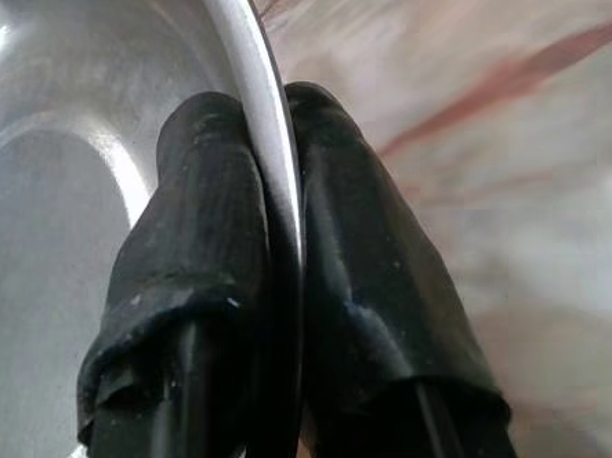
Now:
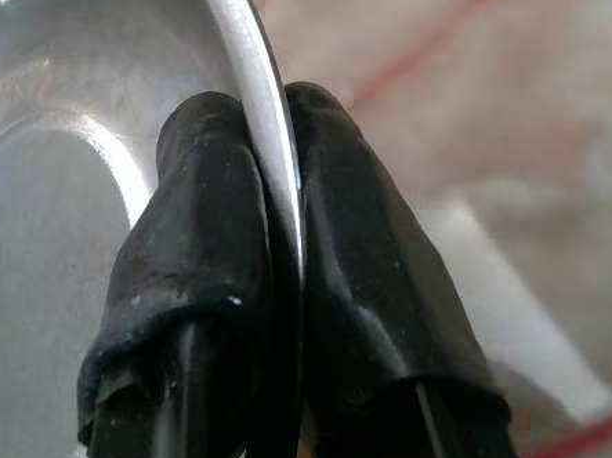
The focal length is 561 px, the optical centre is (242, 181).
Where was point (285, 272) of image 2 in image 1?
on the gripper
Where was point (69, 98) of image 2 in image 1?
moved
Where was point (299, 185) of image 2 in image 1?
moved
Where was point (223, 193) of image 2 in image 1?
on the gripper
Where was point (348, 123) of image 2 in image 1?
on the gripper
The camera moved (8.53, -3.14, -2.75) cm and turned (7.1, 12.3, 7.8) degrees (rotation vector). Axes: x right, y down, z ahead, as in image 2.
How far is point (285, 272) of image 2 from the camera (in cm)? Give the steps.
Match in image 1: it moves with the camera, so can't triangulate
Depth: about 6.4 cm
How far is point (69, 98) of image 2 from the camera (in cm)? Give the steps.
Match in image 1: it moved, so can't triangulate
Depth: about 14.8 cm
